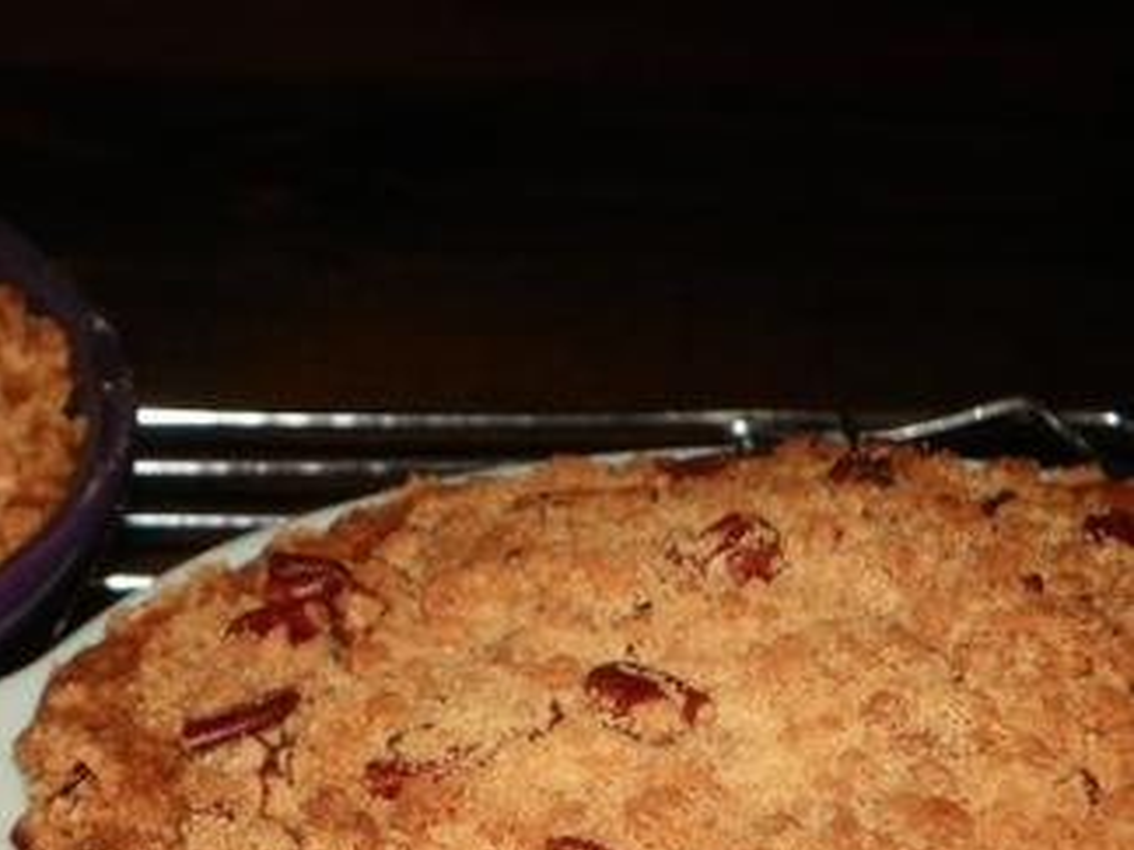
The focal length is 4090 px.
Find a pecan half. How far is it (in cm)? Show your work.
Pixel: (239, 718)
Opposite edges: (180, 739), (299, 697)
Span in pixels = √((299 − 180)² + (739 − 697)²) = 126 px
True span ≈ 2.0 cm
Depth = focal length × true span ÷ span in pixels = 4090 × 2.0 ÷ 126 = 64.9 cm
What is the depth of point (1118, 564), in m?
0.68
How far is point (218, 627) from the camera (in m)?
0.69
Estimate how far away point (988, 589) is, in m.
0.66
